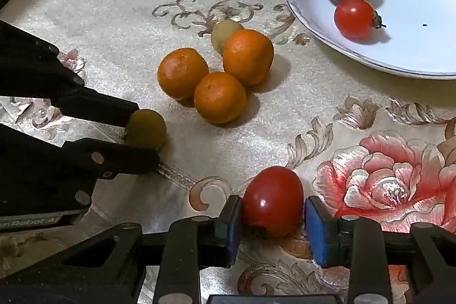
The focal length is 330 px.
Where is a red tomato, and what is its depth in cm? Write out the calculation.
Position in the image: (273, 200)
Edge pixels: (270, 236), (276, 166)
Apparent span = √((276 - 270)² + (236 - 166)²) = 70 px
Real span ≈ 3.0 cm
Distance from the camera = focal length × real span / apparent span = 330 × 3.0 / 70 = 14.1 cm
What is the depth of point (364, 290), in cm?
6.1
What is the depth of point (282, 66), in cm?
22.3
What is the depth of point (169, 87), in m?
0.195
